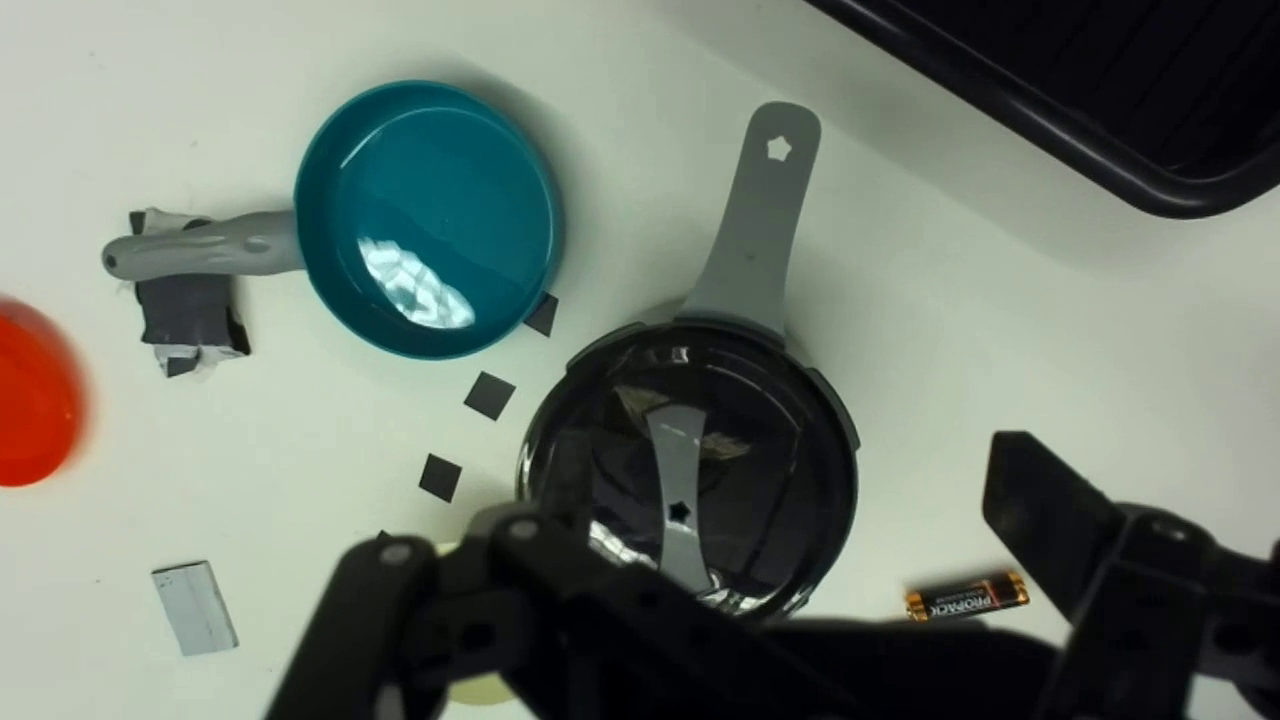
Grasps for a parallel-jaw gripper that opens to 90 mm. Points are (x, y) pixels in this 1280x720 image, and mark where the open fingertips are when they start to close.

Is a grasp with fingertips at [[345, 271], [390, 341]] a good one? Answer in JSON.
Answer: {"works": false, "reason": "too_narrow"}

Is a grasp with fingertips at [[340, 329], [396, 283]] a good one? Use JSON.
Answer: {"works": true}

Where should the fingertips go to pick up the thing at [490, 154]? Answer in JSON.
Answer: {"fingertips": [[271, 153], [415, 176]]}

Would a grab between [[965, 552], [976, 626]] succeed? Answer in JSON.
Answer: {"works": true}

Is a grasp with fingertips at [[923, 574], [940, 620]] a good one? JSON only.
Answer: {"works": true}

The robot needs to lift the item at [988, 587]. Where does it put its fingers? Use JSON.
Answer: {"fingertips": [[953, 558], [968, 625]]}

